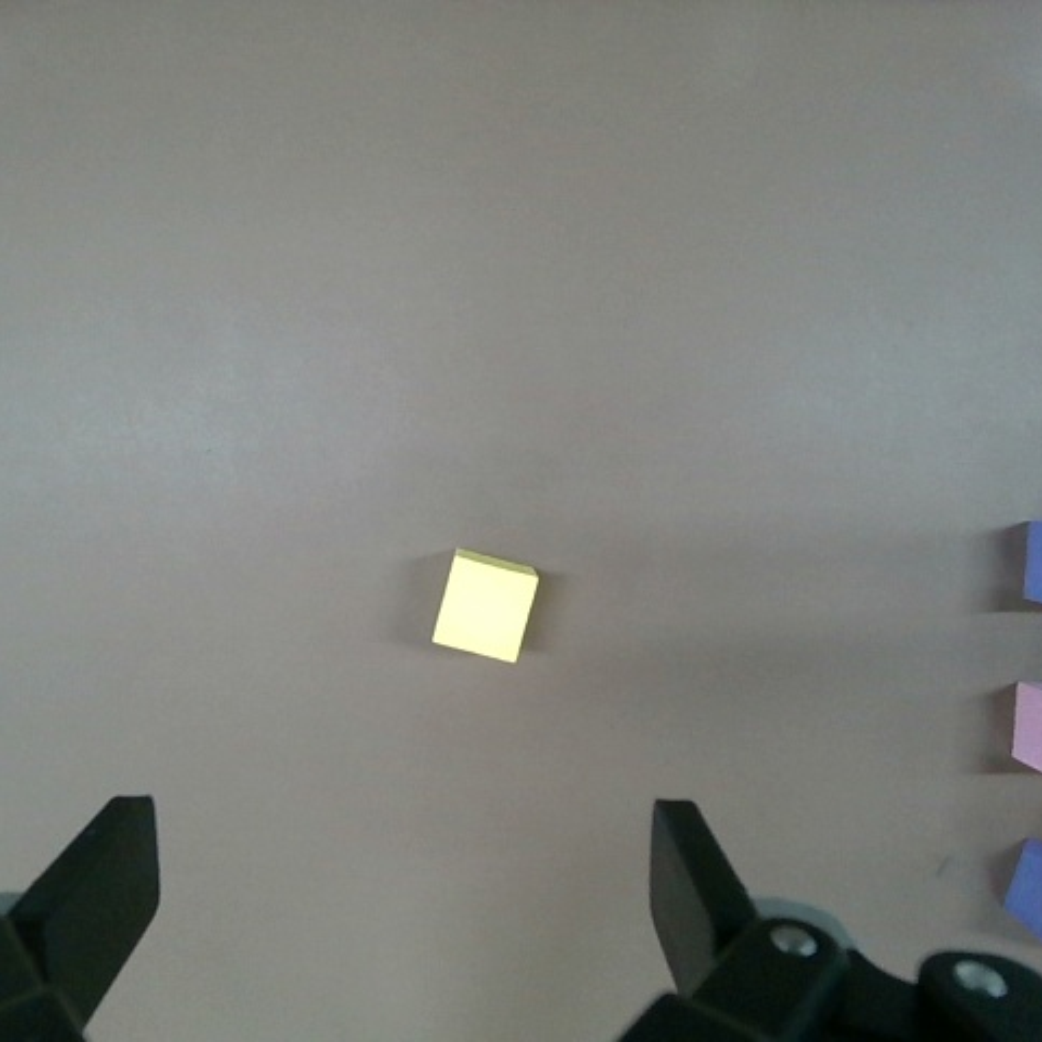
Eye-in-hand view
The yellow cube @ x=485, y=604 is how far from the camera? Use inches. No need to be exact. 23 inches
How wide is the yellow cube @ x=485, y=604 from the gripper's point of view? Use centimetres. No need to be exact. 6 centimetres
